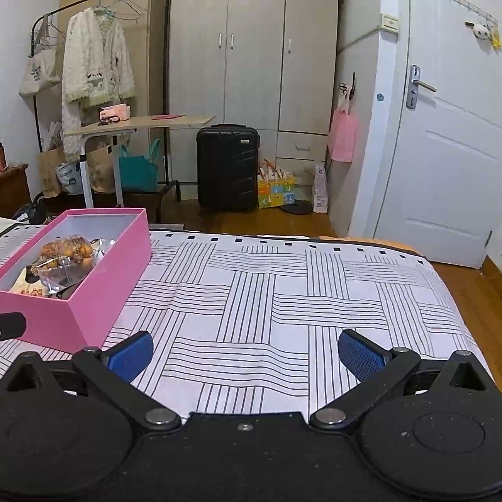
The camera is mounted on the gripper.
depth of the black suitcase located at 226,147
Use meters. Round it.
Close to 1.56 m.
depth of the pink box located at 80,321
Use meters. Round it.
Close to 0.33 m.
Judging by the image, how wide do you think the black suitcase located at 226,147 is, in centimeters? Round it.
Somewhere near 37 cm.
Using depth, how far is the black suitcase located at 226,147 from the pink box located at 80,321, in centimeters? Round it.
About 146 cm.
